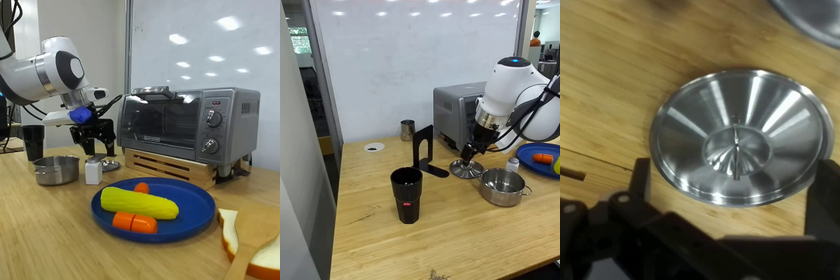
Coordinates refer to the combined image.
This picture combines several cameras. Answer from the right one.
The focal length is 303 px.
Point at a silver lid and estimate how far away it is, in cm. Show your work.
Pixel: (782, 147)
Edge pixels: (649, 138), (833, 138)
Apparent size = 833 - 649 = 184 px
True size: about 12.2 cm
Depth = focal length * true size / apparent size = 303 * 12.2 / 184 = 20.1 cm
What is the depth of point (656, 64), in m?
0.184
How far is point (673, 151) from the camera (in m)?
0.221
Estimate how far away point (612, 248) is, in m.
0.115
